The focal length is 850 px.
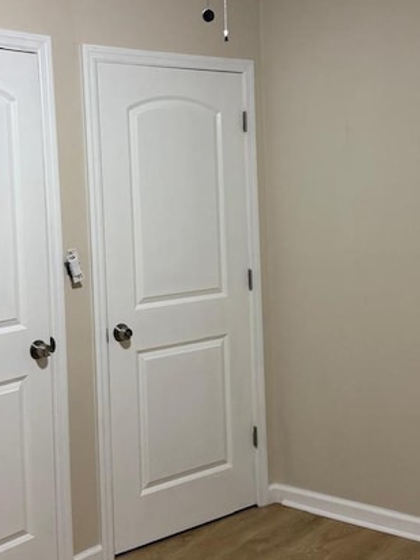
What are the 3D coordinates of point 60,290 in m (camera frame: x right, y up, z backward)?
(-0.58, -0.04, -3.37)

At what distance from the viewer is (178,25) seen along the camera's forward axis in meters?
3.68

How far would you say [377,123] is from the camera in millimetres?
3639

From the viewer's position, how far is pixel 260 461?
4.13 meters

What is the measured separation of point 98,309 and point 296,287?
3.29 feet

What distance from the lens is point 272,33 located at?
395 centimetres

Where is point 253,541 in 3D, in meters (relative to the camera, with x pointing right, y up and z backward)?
(0.19, -1.13, -3.78)

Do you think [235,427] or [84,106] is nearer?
[84,106]

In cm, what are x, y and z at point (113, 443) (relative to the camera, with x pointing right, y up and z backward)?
(-40, -68, -361)

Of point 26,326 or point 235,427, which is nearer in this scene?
point 26,326

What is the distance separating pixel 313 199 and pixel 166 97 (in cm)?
82

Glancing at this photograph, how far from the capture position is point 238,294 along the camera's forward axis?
3998 millimetres

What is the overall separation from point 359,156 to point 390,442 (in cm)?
127

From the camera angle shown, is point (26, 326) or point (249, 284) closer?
point (26, 326)

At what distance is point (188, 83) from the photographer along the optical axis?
3.72 m

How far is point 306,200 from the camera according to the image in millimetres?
3929

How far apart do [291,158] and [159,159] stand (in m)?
0.67

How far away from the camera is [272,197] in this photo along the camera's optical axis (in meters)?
4.06

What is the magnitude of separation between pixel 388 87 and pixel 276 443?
5.82ft

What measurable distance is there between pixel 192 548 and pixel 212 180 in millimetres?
1606

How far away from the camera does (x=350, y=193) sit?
3766 mm
